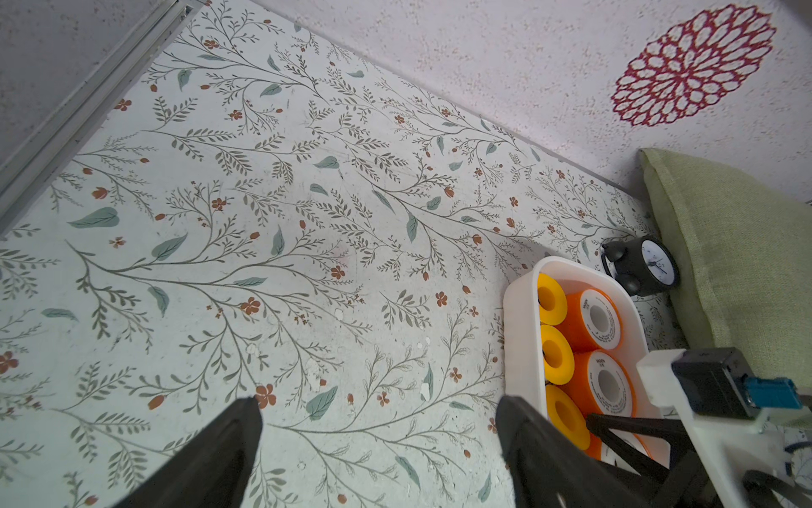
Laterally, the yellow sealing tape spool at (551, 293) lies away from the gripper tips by 19.6 cm to the right.
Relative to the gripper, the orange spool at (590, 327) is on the right.
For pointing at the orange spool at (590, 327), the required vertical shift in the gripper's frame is down.
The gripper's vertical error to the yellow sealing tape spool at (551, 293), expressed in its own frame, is 10.6 cm down.
